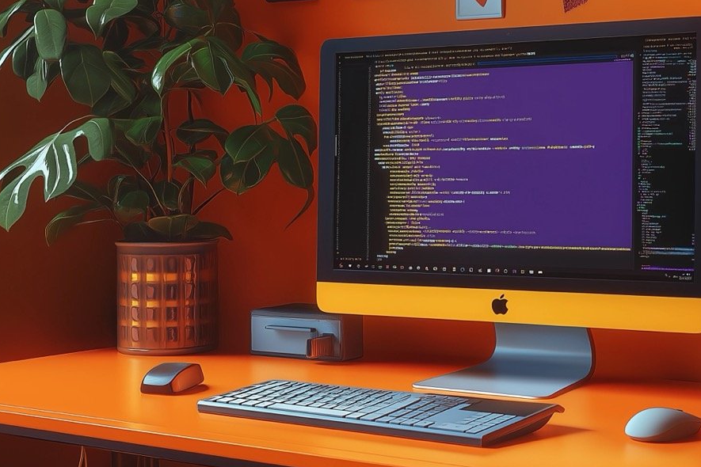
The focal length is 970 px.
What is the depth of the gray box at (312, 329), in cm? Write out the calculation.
Opposite edges: (250, 327), (363, 336)
Actual size ~ 20.1 cm
Size in the image = sqrt((363 - 250)**2 + (336 - 327)**2) = 113 px
Distance from the camera = focal length * actual size / size in the image = 970 * 20.1 / 113 = 172.5 cm
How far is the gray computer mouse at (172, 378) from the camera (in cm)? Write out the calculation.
Opposite edges: (141, 379), (204, 379)
Actual size ~ 9.0 cm
Size in the image = 204 - 141 = 63 px
Distance from the camera = focal length * actual size / size in the image = 970 * 9.0 / 63 = 138.6 cm
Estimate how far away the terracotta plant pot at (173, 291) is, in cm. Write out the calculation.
Opposite edges: (166, 242), (166, 355)
Actual size ~ 20.8 cm
Size in the image = 355 - 242 = 113 px
Distance from the camera = focal length * actual size / size in the image = 970 * 20.8 / 113 = 178.5 cm
